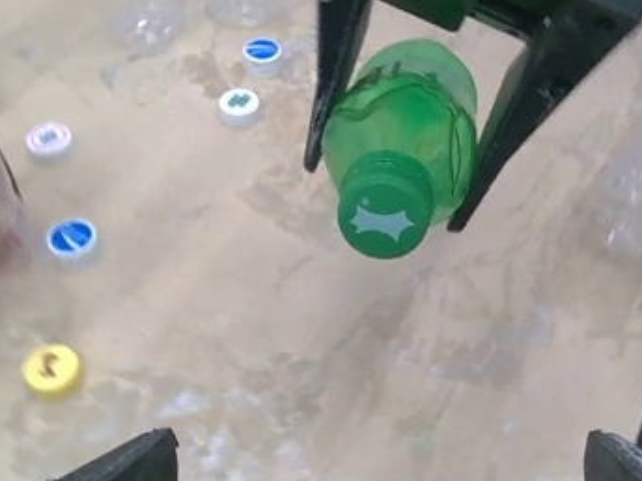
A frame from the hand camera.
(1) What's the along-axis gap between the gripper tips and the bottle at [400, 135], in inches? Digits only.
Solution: 5.4
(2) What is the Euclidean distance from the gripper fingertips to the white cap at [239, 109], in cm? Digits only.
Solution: 44.0
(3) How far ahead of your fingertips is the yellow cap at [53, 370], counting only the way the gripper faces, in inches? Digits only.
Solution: 6.7
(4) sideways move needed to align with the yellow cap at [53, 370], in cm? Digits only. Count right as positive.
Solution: -19.2
